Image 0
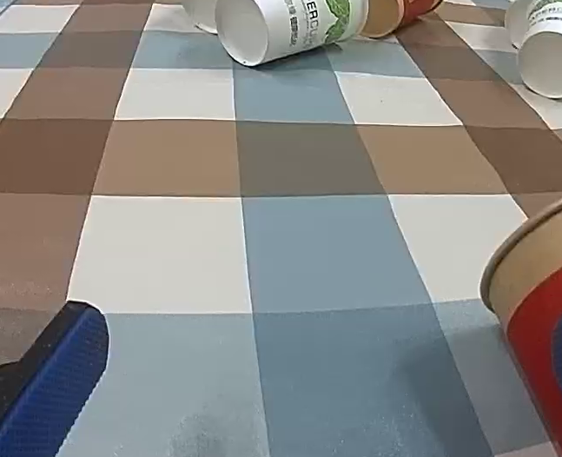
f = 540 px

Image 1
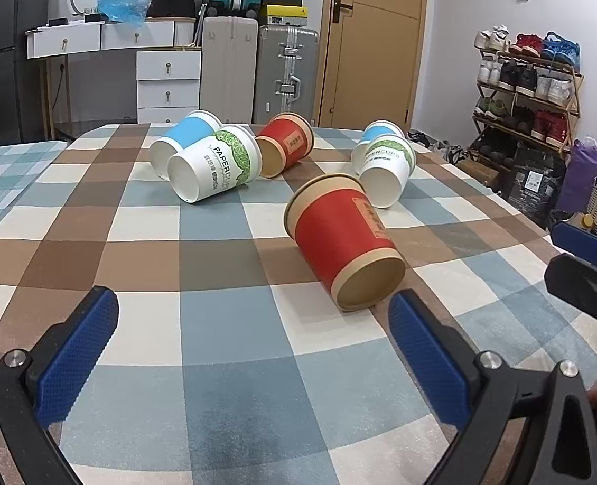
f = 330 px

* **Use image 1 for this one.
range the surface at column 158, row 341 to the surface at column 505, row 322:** 11.6 in
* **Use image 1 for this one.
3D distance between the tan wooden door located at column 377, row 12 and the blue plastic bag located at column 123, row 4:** 89.7 in
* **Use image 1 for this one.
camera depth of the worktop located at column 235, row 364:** 7.7 in
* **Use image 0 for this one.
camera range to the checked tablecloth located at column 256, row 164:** 11.0 in
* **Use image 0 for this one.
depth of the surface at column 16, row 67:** 13.7 in
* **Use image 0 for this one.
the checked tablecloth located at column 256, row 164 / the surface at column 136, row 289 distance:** 4.1 in
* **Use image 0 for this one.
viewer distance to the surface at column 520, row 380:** 7.2 in
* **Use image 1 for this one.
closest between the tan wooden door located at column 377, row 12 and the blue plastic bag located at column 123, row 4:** the blue plastic bag
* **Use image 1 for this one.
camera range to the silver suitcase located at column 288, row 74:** 72.4 in
